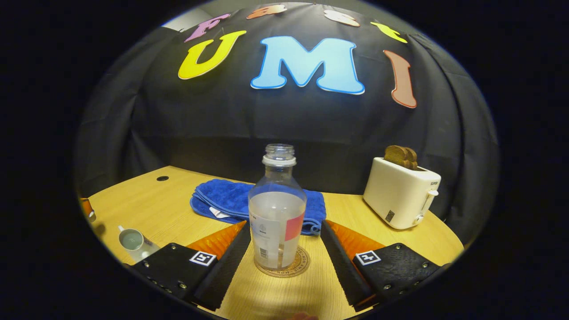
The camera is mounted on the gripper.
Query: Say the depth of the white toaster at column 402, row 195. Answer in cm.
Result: 23.4 centimetres
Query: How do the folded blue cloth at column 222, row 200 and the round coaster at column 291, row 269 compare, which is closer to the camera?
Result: The round coaster
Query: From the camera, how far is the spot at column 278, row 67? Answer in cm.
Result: 38.6 centimetres
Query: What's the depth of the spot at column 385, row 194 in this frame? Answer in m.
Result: 0.298 metres
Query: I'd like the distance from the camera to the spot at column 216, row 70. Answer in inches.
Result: 16.4 inches
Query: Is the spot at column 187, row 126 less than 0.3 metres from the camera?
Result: No
